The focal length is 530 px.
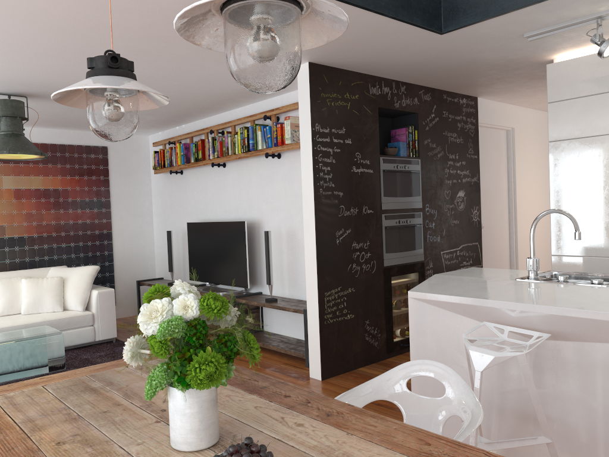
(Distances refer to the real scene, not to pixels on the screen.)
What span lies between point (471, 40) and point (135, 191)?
510 centimetres

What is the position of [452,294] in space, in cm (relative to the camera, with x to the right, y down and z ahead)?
(79, 35, 280)

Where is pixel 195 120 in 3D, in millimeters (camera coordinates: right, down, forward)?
(-1322, -1315, 6423)

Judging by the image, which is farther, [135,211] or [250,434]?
[135,211]

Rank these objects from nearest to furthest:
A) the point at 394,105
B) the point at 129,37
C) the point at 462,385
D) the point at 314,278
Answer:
the point at 462,385
the point at 129,37
the point at 314,278
the point at 394,105

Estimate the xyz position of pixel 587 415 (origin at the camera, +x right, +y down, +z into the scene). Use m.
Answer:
(1.28, 0.84, 2.38)

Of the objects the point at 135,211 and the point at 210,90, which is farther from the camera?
the point at 135,211

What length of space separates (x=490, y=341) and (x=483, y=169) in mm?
3877

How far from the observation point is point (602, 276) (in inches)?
122

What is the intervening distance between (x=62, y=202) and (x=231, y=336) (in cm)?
605

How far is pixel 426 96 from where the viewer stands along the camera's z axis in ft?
16.7

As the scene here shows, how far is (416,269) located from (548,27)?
2331 millimetres

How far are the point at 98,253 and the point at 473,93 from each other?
5.04m

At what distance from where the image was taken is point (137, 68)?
13.4 ft

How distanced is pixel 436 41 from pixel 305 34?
9.16ft

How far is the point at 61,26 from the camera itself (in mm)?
3142

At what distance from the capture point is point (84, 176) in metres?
6.86

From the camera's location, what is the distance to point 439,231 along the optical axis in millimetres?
5242

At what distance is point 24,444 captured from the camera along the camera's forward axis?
1464mm

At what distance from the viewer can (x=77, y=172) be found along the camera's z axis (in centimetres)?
680

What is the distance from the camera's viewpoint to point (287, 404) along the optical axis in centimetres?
169

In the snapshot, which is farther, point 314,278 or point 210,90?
point 210,90

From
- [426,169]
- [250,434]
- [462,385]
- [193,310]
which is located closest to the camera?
[193,310]
